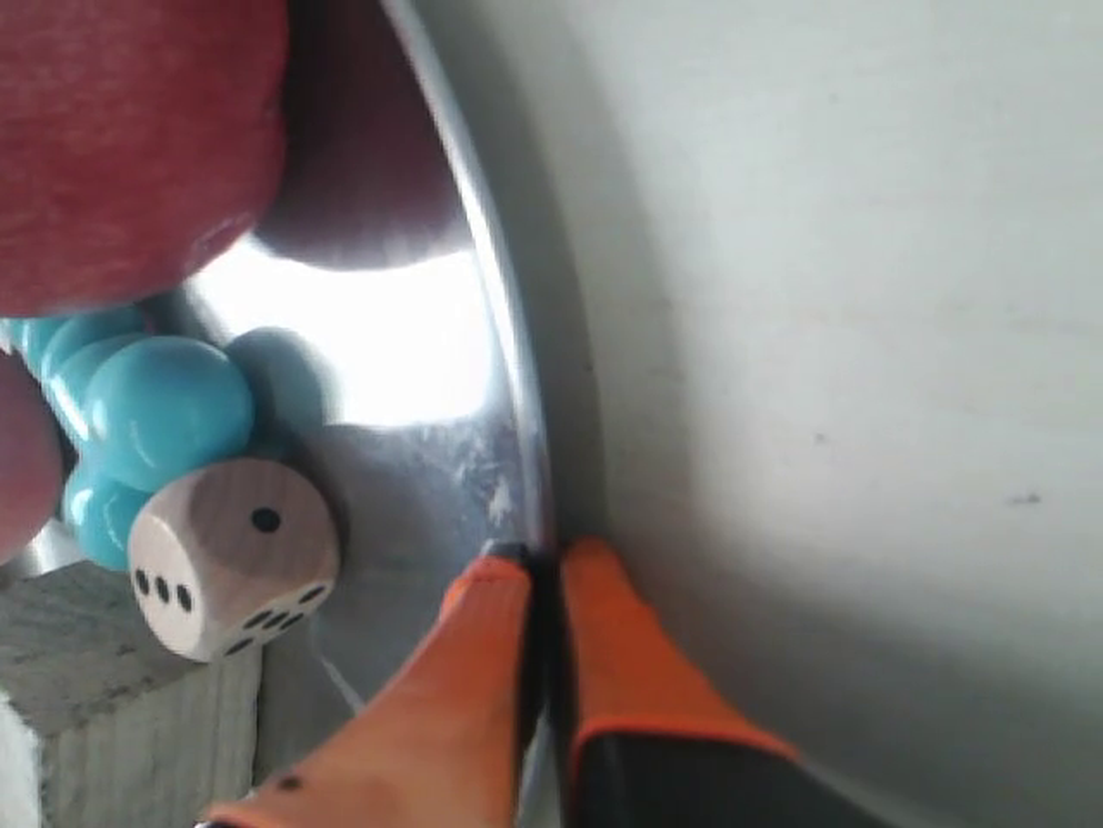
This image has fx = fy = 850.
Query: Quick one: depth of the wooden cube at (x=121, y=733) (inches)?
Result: Approximately 6.2 inches
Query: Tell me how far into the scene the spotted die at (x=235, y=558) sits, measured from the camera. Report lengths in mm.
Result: Approximately 145 millimetres
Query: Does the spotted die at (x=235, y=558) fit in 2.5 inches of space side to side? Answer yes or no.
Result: Yes
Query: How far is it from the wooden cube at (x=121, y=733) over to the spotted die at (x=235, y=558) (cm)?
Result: Approximately 4.5 centimetres
